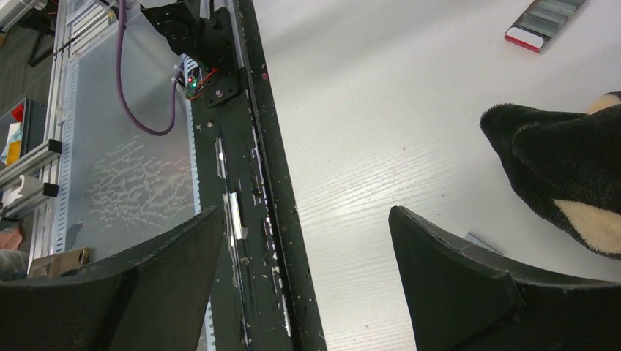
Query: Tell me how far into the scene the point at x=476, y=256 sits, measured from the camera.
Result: 8.6 centimetres
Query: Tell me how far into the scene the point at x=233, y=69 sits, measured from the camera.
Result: 51.6 centimetres
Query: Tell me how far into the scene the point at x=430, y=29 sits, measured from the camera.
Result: 39.3 centimetres
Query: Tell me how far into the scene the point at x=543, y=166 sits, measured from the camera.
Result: 21.5 centimetres
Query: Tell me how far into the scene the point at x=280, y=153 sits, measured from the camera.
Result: 45.0 centimetres
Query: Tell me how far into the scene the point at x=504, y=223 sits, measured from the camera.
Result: 30.6 centimetres
